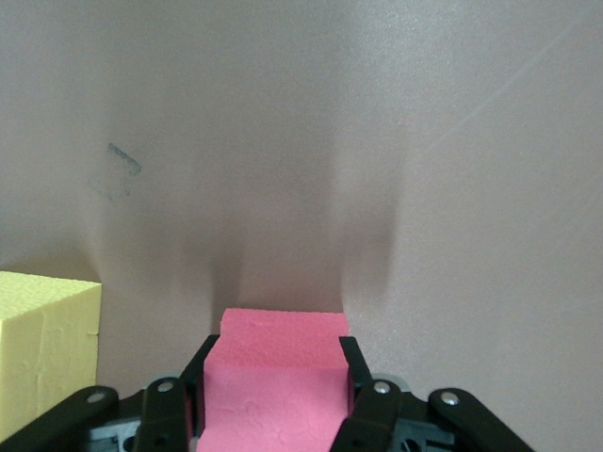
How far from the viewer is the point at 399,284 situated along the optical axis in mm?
181

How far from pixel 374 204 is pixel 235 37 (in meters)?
0.104

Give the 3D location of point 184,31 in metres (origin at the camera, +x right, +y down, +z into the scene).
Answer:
(-0.058, -0.095, 0.173)

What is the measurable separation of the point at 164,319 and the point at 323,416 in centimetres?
10.0

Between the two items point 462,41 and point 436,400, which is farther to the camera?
point 462,41

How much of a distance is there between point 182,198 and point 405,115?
116 millimetres

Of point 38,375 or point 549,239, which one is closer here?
point 38,375

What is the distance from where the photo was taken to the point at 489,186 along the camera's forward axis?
176mm

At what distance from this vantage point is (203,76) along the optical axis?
17.5 cm

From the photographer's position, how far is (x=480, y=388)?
18.4cm

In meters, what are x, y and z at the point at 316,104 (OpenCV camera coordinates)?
(0.006, -0.060, 0.175)

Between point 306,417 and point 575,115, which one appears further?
point 575,115

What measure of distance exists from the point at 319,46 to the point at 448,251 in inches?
4.60

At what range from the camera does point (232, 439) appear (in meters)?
0.124

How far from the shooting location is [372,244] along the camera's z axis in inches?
7.09

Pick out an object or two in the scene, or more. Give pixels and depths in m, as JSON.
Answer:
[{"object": "yellow block", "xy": [47, 349], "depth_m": 0.152}, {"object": "red block", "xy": [278, 396], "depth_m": 0.123}]

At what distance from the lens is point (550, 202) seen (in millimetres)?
176

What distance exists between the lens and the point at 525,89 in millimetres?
172
